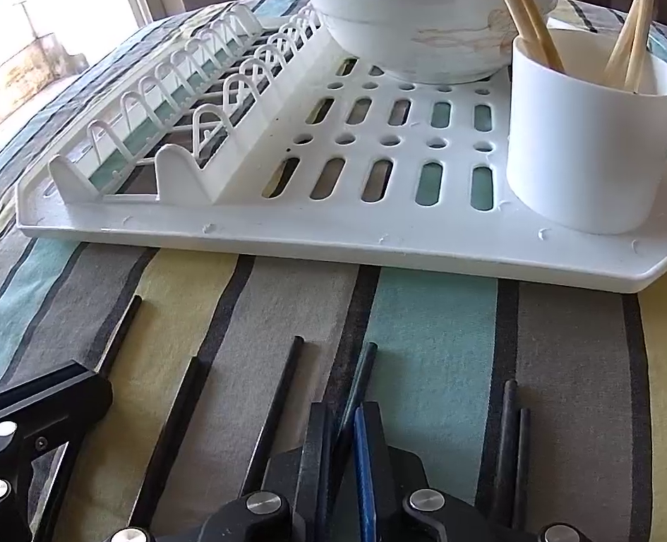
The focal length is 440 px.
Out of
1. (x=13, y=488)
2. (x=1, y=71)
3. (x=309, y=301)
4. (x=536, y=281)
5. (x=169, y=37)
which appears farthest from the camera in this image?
(x=1, y=71)

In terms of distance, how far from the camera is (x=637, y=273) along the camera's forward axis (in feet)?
0.400

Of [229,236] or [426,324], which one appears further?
[229,236]

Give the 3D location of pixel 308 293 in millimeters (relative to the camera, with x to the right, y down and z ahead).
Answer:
(-9, 8, 161)

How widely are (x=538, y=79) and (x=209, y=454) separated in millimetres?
161

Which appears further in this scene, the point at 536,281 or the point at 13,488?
the point at 536,281

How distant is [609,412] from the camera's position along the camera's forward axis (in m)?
0.113

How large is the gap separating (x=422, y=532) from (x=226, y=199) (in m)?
0.161

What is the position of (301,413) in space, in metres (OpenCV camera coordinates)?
(-0.010, 0.044, 0.131)

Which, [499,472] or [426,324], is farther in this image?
[426,324]

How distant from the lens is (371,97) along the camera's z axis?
0.791 ft

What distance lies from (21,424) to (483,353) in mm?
151

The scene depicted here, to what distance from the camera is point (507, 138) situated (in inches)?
7.71

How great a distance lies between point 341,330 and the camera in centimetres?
14.8

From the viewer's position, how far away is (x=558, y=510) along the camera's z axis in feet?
0.322

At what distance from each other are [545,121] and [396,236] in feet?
0.224

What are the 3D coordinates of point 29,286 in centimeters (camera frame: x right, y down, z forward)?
(-16.5, 0.5, 19.5)

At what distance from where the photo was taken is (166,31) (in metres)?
0.459

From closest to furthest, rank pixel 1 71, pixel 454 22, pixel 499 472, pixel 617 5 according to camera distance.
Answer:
1. pixel 499 472
2. pixel 454 22
3. pixel 617 5
4. pixel 1 71

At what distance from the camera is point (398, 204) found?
0.172m

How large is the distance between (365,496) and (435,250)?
0.089 meters

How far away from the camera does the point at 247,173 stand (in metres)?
0.204

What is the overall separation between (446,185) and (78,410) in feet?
0.543
